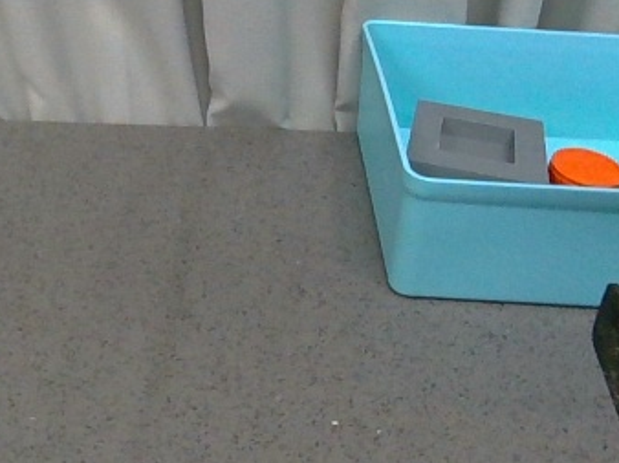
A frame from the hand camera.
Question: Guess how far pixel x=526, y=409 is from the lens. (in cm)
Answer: 44.5 cm.

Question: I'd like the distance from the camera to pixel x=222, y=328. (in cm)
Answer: 46.5 cm.

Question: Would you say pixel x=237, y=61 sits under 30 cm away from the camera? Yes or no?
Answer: No.

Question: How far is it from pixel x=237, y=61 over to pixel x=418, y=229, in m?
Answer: 0.240 m.

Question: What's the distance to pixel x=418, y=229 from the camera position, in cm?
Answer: 46.3 cm.

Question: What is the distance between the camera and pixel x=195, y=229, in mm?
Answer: 541 mm.

